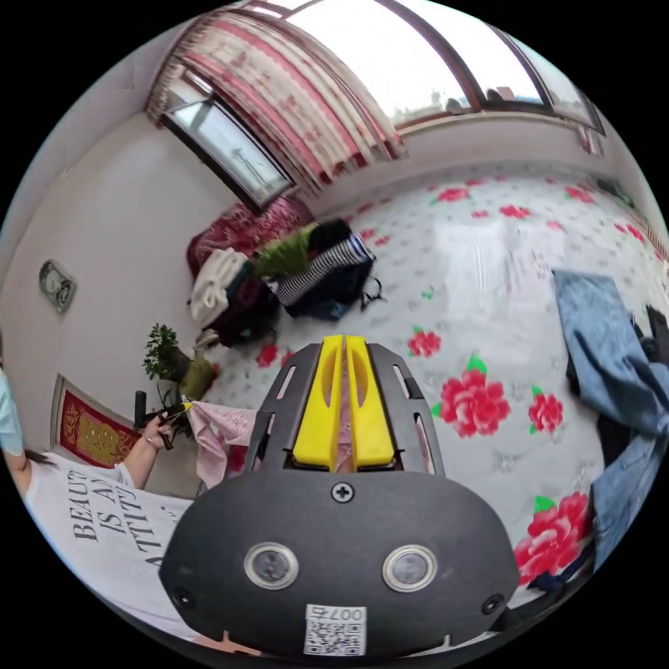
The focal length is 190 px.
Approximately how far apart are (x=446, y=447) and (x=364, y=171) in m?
1.922

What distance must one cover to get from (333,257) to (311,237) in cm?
12.2

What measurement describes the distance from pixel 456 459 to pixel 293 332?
82.6 centimetres

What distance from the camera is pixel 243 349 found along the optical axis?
1.158 meters

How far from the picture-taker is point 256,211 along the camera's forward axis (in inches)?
64.19

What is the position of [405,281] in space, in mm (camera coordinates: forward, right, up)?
(711, 275, 229)

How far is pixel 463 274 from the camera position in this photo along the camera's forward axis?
0.578 meters

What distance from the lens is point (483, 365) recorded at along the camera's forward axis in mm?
404

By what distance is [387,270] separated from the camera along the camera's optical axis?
0.811 meters

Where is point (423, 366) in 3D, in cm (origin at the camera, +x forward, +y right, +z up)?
(50.1, 24.2, -7.1)

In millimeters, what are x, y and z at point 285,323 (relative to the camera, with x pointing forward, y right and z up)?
(1032, -268, 89)

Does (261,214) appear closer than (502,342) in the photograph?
No

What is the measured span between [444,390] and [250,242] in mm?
1951

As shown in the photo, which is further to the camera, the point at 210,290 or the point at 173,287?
the point at 173,287

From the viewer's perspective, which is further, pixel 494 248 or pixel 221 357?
pixel 221 357

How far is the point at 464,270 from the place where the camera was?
0.582 metres

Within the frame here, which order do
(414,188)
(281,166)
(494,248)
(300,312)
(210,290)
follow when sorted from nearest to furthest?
(494,248) < (210,290) < (300,312) < (414,188) < (281,166)

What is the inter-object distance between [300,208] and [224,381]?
6.171 ft

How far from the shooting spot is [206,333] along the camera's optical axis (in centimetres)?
160.2

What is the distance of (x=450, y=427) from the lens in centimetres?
37.8

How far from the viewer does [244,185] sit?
145.6 cm

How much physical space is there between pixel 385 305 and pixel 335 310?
196 millimetres

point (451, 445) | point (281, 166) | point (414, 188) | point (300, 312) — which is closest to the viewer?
point (451, 445)
